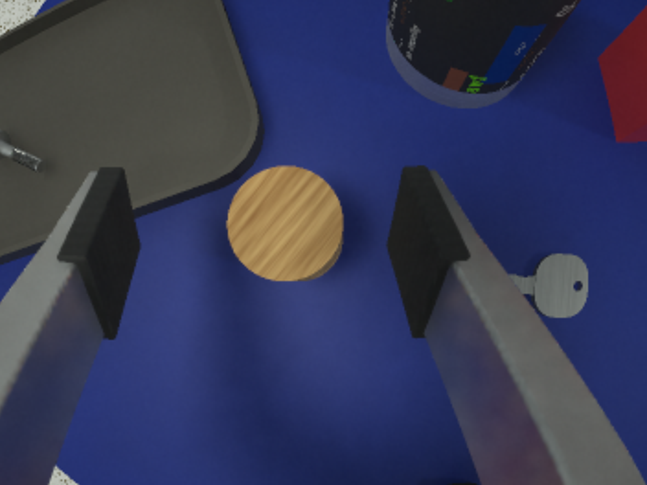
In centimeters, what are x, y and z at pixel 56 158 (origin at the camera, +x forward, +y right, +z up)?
(16.9, -11.3, 3.3)

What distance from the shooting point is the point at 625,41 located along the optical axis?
143 millimetres

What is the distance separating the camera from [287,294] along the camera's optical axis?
16.4 cm

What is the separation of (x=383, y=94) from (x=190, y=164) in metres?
0.079

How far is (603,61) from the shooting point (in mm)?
162

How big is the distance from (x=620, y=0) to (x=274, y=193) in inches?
7.58

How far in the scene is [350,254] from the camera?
0.540 ft

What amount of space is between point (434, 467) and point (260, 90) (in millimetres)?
160

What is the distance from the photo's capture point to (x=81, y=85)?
17.2cm

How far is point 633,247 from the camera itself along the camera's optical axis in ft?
0.524

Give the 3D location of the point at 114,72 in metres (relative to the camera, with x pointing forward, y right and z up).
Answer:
(0.172, -0.089, 0.071)

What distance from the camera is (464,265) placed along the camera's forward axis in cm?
8.0

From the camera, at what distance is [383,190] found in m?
0.166
